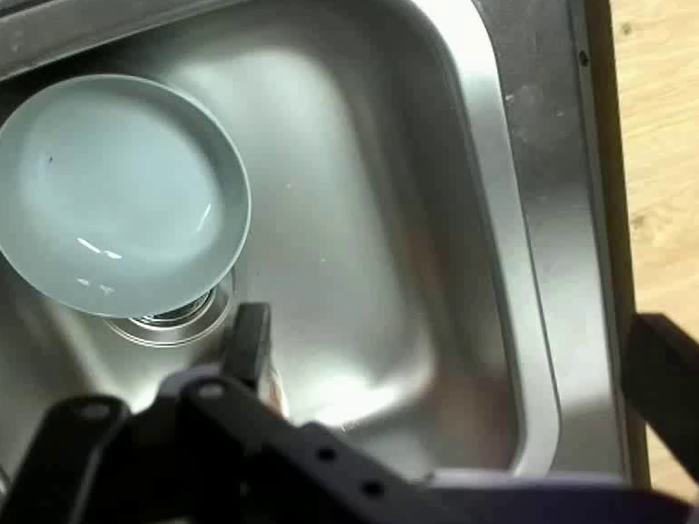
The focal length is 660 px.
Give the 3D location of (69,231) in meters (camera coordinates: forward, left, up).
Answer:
(0.516, 0.223, 0.025)

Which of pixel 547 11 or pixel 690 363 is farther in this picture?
pixel 547 11

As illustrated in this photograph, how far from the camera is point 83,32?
349mm

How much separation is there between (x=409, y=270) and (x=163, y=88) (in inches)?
10.05

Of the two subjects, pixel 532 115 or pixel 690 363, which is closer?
pixel 690 363

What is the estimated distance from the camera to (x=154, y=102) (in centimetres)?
49.8

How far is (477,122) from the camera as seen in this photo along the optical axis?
41.7 centimetres

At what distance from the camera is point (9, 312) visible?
0.526m

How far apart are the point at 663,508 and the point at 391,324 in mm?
505

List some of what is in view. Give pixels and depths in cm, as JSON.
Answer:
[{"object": "pale bowl", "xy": [115, 197], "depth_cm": 51.7}]

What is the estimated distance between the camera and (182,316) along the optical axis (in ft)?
1.834

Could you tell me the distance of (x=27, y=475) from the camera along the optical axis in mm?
91

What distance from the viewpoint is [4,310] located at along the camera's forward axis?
524 mm

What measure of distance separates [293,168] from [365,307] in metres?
0.142

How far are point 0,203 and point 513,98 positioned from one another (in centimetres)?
39.1

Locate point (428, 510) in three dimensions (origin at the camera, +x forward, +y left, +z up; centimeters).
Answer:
(8.1, -1.0, -3.0)

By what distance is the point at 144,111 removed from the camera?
1.637 feet

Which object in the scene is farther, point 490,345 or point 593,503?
point 490,345
